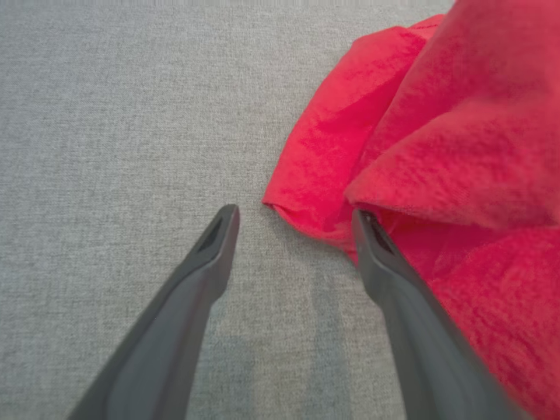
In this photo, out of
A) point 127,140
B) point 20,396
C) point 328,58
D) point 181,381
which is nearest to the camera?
point 181,381

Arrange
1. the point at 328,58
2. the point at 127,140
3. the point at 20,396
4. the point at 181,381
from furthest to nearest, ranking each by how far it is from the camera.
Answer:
the point at 328,58 → the point at 127,140 → the point at 20,396 → the point at 181,381

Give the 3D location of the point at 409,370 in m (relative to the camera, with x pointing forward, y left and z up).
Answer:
(0.063, -0.029, -0.036)

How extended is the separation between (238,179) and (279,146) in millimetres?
30

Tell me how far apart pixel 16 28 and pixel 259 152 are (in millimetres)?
182

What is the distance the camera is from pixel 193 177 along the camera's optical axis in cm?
14.4

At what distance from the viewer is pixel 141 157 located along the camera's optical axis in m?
0.144

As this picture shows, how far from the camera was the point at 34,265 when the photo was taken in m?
0.121

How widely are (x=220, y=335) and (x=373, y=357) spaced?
68 mm

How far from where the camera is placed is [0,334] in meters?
0.112

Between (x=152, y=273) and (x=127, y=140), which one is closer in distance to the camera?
(x=152, y=273)

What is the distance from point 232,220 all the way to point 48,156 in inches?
4.44

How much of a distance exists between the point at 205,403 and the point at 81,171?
4.73 inches

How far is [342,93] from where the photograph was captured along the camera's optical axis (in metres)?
0.140

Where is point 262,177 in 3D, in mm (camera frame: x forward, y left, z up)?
(148, 9, 17)

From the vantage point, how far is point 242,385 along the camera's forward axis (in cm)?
11.7

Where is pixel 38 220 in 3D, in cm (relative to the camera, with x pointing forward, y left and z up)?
(12.8, 11.0, -0.5)

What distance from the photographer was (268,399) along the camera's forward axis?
11.7 centimetres

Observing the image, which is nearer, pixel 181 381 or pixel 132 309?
pixel 181 381

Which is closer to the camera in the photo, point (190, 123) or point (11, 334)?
point (11, 334)

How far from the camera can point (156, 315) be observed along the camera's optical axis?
0.217ft

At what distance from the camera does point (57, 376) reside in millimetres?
110

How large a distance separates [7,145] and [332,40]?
20.5cm
